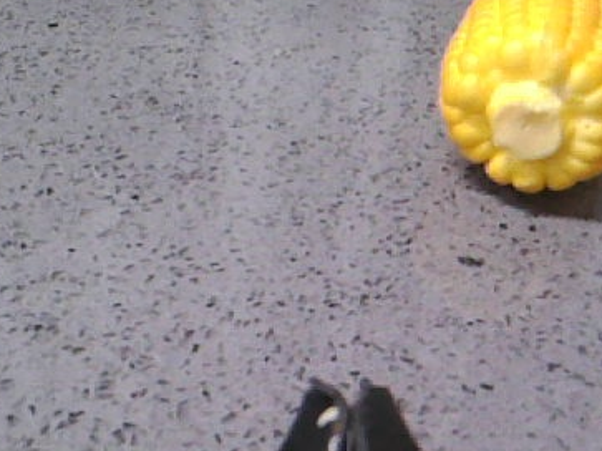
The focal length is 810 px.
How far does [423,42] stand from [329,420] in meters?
0.205

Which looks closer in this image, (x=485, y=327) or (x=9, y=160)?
(x=485, y=327)

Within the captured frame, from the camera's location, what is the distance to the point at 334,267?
19.0 centimetres

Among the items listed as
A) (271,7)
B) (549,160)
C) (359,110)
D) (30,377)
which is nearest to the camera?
(30,377)

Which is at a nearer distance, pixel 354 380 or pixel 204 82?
pixel 354 380

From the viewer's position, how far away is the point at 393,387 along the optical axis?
0.164m

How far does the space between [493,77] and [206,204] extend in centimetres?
7.8

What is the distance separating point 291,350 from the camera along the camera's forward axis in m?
0.170

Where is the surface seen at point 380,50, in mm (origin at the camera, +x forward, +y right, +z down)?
(276, 27, -60)

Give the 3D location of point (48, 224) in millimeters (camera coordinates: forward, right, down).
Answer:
(198, -60, 0)

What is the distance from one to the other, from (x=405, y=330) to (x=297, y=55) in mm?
125

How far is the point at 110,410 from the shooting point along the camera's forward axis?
0.157 meters

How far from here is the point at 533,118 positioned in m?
0.192

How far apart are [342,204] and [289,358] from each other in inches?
2.11

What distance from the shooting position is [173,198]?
0.208 meters

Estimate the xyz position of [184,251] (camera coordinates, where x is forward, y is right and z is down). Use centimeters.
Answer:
(19.3, -2.7, 0.6)

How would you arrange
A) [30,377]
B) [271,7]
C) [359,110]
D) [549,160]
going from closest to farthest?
1. [30,377]
2. [549,160]
3. [359,110]
4. [271,7]

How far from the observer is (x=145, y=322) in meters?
0.174

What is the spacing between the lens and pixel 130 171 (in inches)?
8.48

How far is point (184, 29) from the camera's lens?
0.916ft

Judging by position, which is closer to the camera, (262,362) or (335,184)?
(262,362)

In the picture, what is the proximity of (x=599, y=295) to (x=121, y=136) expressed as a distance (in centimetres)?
13.2

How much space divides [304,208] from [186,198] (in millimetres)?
30
